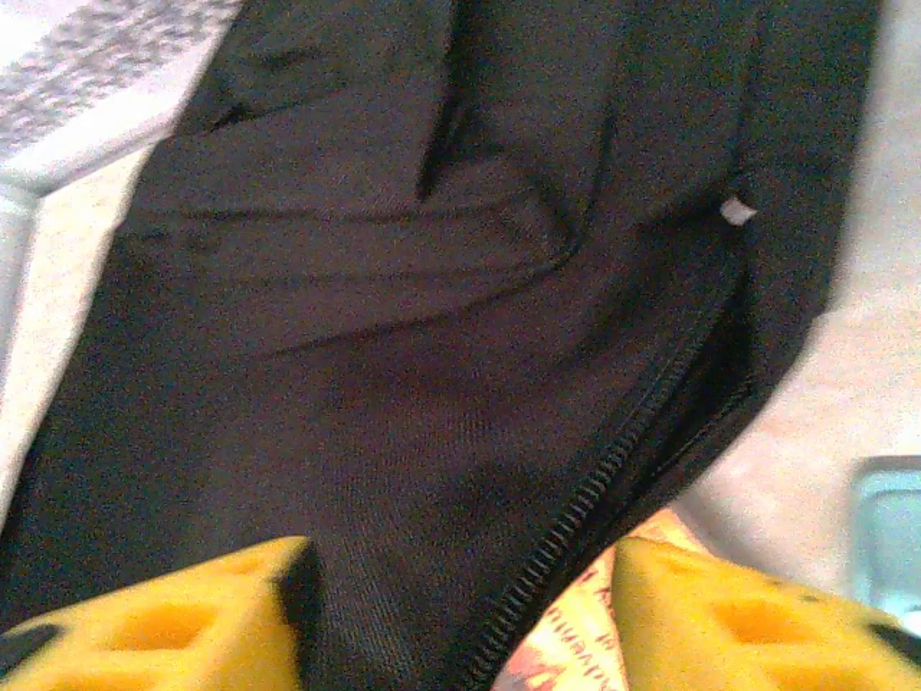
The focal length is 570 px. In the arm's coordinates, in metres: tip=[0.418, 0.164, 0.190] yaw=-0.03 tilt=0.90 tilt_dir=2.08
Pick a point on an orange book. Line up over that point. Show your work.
Orange book: at (605, 649)
Spot straight below the gripper: (691, 534)
Error right in the picture ≈ -0.034 m
Error up in the picture ≈ -0.044 m
Picture right, in the arm's axes = (cos(yaw), sin(yaw)) = (cos(-0.03), sin(-0.03)) = (1.000, -0.030)
Picture up, in the arm's axes = (-sin(yaw), cos(yaw)) = (0.030, 1.000)
Move = error right * picture right + error up * picture up = -0.034 * (1.000, -0.030) + (-0.044) * (0.030, 1.000) = (-0.035, -0.043) m
New position = tip + move = (0.418, 0.164) + (-0.035, -0.043) = (0.383, 0.121) m
Length of the move = sqrt((-0.035)^2 + (-0.043)^2) = 0.055 m
Lined up already (within 0.02 m)? 0.055 >= 0.02, so no
